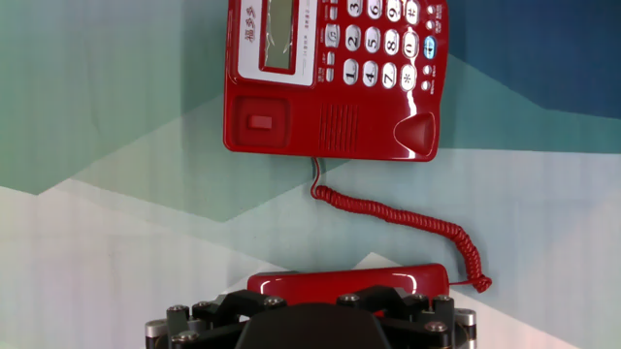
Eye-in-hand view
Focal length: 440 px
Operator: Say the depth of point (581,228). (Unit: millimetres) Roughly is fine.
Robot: around 452 millimeters
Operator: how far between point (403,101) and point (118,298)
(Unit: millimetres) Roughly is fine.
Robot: around 344 millimeters
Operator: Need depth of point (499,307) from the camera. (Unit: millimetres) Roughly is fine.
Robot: around 451 millimeters
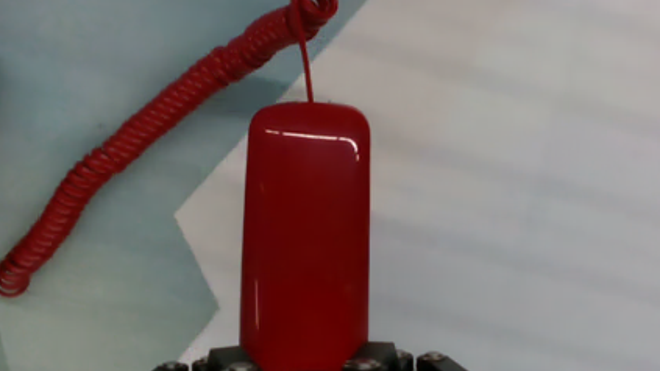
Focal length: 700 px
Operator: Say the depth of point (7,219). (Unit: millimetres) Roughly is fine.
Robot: around 334 millimeters
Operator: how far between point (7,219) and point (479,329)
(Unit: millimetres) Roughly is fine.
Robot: around 237 millimeters
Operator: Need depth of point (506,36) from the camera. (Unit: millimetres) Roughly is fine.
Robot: around 320 millimeters
